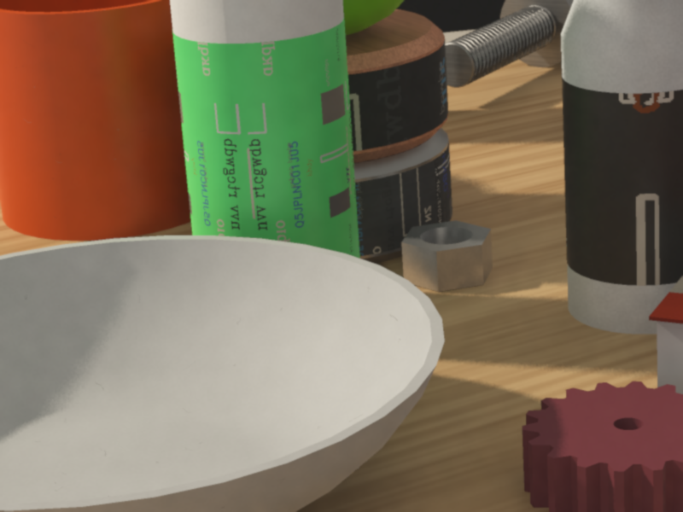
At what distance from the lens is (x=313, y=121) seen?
1.720ft

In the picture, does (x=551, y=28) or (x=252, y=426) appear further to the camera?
(x=551, y=28)

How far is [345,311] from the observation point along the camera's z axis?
0.494 meters

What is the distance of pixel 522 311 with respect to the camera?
0.556 metres

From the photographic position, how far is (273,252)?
514 mm

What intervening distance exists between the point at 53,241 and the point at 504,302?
6.80 inches

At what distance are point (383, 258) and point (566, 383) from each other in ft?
0.376

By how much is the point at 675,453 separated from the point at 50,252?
19.2cm

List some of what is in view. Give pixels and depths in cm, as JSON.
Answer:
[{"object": "mug", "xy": [90, 119], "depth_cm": 63.1}, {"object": "gear", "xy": [606, 450], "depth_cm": 42.7}]

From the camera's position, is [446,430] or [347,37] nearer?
[446,430]

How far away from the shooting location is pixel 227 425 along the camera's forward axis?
484 mm

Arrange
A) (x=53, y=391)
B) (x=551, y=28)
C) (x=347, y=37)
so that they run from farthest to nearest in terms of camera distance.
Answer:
(x=551, y=28) → (x=347, y=37) → (x=53, y=391)

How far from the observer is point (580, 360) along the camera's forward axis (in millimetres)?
519

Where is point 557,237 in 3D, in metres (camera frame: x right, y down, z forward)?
(0.072, -0.006, 0.617)

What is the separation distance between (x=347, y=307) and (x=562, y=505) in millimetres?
93

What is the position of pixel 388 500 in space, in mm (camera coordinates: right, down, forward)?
(11, 59, 447)

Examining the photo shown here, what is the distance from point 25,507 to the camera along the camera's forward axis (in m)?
0.373

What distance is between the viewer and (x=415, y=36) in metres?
0.599
